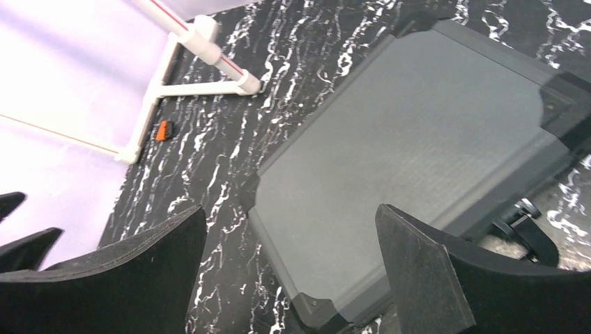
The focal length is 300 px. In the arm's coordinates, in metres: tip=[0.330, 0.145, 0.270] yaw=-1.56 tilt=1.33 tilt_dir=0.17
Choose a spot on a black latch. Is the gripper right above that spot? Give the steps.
Black latch: pixel (516, 224)
Where the gripper would land: (387, 247)
Offset right in the image ~ 0.102 m
Offset up in the image ~ 0.018 m
Image right, in the arm's axes = (cos(yaw), sin(yaw)) = (cos(-1.56), sin(-1.56)) = (0.011, -1.000)
Image up, in the arm's axes = (-sin(yaw), cos(yaw)) = (1.000, 0.011)
Move = offset right * image right + offset up * image up = 0.102 * (0.011, -1.000) + 0.018 * (1.000, 0.011) = (0.019, -0.102) m
New position = tip + move = (0.330, 0.145) + (0.019, -0.102) = (0.349, 0.043) m
Length of the move = sqrt(0.019**2 + (-0.102)**2) = 0.104 m
Lined up (within 0.02 m)? 0.104 >= 0.02, so no
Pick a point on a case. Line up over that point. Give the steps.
Case: pixel (450, 125)
Where the gripper would land: (387, 247)
Offset right in the image ~ 0.072 m
Offset up in the image ~ 0.101 m
Image right, in the arm's axes = (cos(yaw), sin(yaw)) = (cos(-1.56), sin(-1.56)) = (0.011, -1.000)
Image up, in the arm's axes = (-sin(yaw), cos(yaw)) = (1.000, 0.011)
Move = offset right * image right + offset up * image up = 0.072 * (0.011, -1.000) + 0.101 * (1.000, 0.011) = (0.102, -0.071) m
New position = tip + move = (0.330, 0.145) + (0.102, -0.071) = (0.432, 0.074) m
Length of the move = sqrt(0.102**2 + (-0.071)**2) = 0.124 m
Already lined up (within 0.02 m)? 0.124 >= 0.02, so no
